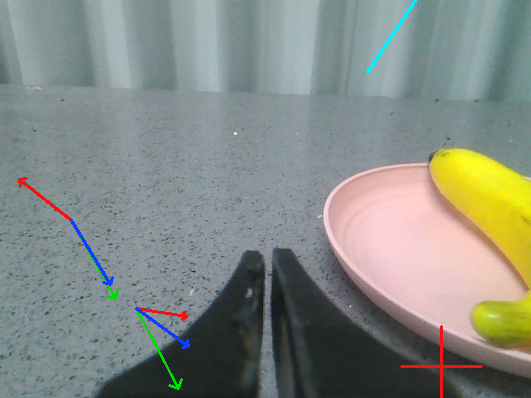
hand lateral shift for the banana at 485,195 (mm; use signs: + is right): +141
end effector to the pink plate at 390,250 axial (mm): 136
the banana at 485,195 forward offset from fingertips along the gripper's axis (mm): 142
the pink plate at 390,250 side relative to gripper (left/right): right
